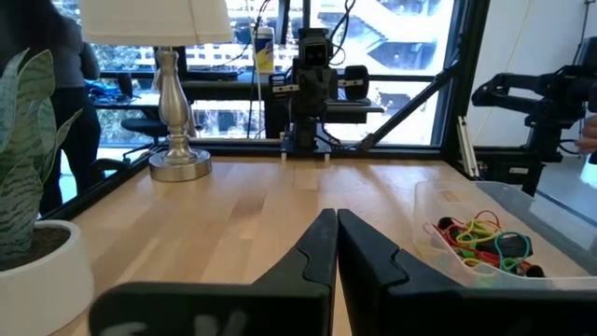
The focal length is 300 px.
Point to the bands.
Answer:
(480,237)

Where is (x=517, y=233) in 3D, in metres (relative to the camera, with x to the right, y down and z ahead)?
(0.245, 0.071, 0.340)

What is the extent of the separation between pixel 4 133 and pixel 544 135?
0.961 meters

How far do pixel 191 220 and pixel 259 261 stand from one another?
0.499ft

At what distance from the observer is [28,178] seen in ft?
0.803

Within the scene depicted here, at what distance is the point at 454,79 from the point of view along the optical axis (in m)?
0.685

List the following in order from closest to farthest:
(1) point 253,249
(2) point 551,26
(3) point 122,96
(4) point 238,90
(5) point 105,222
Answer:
(1) point 253,249 → (5) point 105,222 → (4) point 238,90 → (3) point 122,96 → (2) point 551,26

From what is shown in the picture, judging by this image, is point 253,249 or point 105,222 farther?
point 105,222

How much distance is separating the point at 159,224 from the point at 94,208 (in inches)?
5.32

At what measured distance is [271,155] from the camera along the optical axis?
766 mm

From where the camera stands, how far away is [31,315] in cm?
25.8

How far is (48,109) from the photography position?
0.267 metres

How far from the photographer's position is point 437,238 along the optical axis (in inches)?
13.50

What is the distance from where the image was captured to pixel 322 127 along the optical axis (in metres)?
0.807

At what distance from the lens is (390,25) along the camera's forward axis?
3.188 m

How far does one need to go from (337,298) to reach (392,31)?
11.315ft

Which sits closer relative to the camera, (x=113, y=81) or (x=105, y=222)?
(x=105, y=222)

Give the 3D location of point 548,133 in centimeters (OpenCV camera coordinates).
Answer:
(60.2, -9.1, 72.6)
